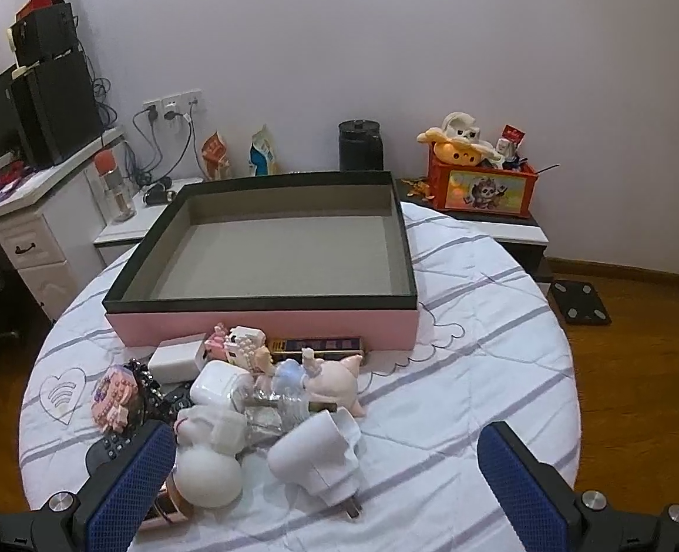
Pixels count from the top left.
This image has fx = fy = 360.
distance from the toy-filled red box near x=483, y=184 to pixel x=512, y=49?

approx 50.7 cm

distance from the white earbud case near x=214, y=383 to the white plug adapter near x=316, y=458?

approx 10.3 cm

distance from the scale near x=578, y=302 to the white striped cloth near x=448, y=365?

approx 137.8 cm

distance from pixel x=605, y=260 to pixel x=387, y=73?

approx 130.1 cm

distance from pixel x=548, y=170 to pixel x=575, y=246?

approx 41.7 cm

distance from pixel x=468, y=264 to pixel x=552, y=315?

approx 10.8 cm

